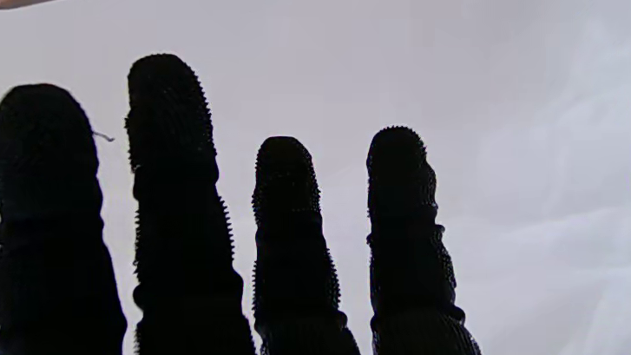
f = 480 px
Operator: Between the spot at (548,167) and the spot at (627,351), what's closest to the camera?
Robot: The spot at (548,167).
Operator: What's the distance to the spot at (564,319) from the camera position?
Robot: 0.618 m.
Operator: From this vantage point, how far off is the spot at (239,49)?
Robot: 0.377 m.
